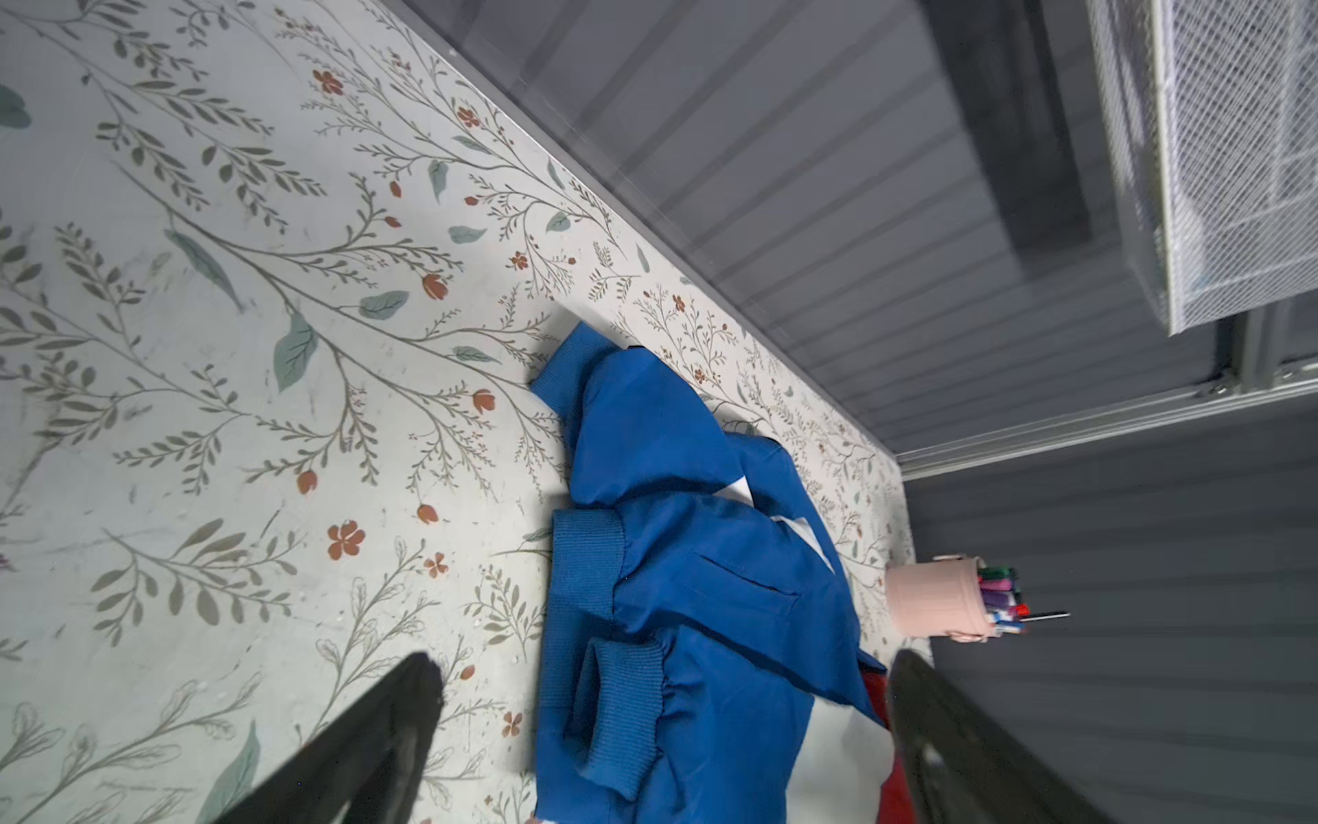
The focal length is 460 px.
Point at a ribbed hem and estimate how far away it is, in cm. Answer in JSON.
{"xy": [620, 684], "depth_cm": 25.0}
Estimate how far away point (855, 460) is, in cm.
71.8
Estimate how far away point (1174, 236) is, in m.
0.33
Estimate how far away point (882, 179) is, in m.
0.45
